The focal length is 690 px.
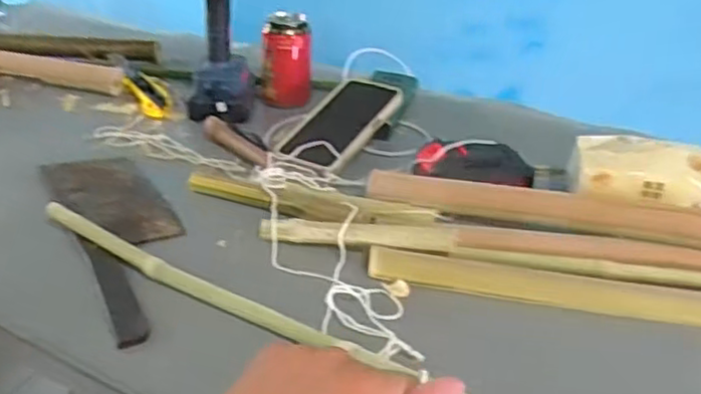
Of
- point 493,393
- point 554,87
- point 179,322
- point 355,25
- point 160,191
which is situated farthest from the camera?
point 355,25

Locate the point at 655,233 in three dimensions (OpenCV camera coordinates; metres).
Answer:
(0.274, 0.033, 0.617)

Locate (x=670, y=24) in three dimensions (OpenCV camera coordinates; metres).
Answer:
(0.599, -0.323, 1.287)

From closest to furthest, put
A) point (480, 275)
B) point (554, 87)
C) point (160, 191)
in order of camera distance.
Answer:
point (480, 275), point (160, 191), point (554, 87)

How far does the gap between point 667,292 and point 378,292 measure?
234 millimetres

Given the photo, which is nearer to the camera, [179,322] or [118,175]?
[179,322]

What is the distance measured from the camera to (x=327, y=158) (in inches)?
29.08

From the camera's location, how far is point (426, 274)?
574mm

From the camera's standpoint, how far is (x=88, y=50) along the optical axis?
1.00m

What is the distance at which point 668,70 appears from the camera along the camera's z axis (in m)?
1.32

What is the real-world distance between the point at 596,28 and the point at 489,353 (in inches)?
40.89

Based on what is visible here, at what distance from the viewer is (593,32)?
4.461ft

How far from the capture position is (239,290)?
55.0cm

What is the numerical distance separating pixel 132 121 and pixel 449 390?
1.999ft

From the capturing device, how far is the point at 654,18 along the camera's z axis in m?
1.30

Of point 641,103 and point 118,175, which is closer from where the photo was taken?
point 118,175

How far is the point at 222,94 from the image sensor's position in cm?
83.4

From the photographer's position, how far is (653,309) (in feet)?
1.80

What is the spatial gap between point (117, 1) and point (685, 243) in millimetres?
1429

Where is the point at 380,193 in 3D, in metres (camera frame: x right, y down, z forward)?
(0.029, -0.003, 0.665)

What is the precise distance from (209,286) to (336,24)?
47.16 inches

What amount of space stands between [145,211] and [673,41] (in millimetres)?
1072
